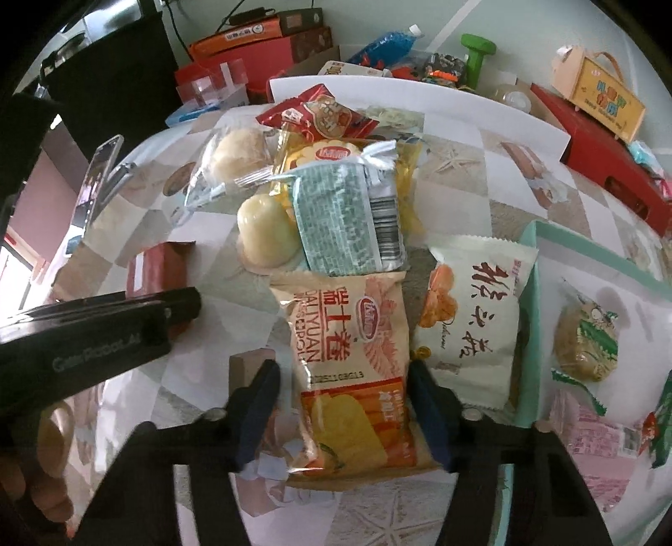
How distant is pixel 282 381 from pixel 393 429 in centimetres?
6.4

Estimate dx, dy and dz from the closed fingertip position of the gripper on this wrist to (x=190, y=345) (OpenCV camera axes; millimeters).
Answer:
(-92, -7, 8)

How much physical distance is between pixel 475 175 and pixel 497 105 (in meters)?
0.141

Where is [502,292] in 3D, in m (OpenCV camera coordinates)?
(0.082, -0.002, 0.111)

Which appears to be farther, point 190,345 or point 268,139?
point 268,139

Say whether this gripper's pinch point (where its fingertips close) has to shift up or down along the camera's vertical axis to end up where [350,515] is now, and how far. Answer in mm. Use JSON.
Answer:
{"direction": "down", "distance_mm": 72}

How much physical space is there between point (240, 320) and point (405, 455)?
4.39 inches

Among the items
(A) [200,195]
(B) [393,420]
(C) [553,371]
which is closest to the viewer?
(B) [393,420]

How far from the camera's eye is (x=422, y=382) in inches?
3.61

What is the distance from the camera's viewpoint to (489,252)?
4.85 inches

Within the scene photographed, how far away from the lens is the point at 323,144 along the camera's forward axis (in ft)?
0.449

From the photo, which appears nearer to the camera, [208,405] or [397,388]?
[397,388]

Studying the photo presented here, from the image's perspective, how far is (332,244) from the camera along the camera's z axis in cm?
12.7

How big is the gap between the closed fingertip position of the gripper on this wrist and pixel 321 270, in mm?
51

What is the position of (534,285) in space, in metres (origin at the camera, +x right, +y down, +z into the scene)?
(0.105, -0.006, 0.112)

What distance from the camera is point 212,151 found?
16.2 centimetres

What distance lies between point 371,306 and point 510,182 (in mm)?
185

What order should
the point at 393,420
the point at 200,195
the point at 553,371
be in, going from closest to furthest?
the point at 393,420, the point at 553,371, the point at 200,195

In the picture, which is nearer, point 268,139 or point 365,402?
point 365,402

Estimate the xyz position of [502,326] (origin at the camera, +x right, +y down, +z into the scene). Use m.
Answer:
(0.078, 0.015, 0.107)

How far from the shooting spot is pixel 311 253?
0.131m

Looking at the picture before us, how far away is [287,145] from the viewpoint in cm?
15.8

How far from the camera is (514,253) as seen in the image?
0.118 meters

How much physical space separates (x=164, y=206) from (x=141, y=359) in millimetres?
171

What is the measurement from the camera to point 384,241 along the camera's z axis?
125 mm

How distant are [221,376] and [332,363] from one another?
0.241 ft

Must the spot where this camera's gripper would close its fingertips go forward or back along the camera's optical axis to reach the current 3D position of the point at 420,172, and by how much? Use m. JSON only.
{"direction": "forward", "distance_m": 0.055}
